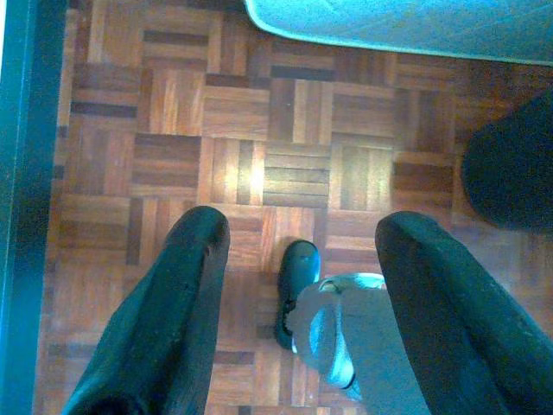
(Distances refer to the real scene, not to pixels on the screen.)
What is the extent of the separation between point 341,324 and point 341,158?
46.0 cm

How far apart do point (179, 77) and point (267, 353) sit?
54.4 cm

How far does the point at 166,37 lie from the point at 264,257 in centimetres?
46.0

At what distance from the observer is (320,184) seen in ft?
2.229

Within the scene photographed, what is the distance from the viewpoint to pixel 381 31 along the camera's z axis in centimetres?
64.2

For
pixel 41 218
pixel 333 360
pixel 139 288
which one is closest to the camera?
pixel 139 288

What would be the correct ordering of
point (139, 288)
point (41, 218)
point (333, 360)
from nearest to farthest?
point (139, 288), point (333, 360), point (41, 218)

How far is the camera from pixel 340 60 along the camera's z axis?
27.30 inches

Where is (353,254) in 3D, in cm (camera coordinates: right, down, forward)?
(14.2, 9.1, 67.8)

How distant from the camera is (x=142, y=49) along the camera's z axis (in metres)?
0.670

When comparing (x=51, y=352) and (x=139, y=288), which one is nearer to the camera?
(x=139, y=288)

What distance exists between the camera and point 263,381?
65.0 centimetres

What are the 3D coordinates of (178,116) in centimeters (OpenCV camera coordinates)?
(-19.2, -17.1, 66.6)

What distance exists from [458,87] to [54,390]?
938 mm

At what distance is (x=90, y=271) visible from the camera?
2.075 ft

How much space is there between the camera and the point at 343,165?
0.685 m

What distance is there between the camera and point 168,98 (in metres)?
0.667

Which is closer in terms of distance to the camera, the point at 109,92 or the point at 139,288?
the point at 139,288

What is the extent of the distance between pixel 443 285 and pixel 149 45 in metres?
0.740

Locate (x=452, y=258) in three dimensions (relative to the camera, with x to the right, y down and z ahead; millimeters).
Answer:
(36, 11, 73)

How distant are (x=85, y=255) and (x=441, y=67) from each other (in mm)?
770

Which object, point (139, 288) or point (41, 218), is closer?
point (139, 288)

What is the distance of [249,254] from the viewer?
0.666 metres
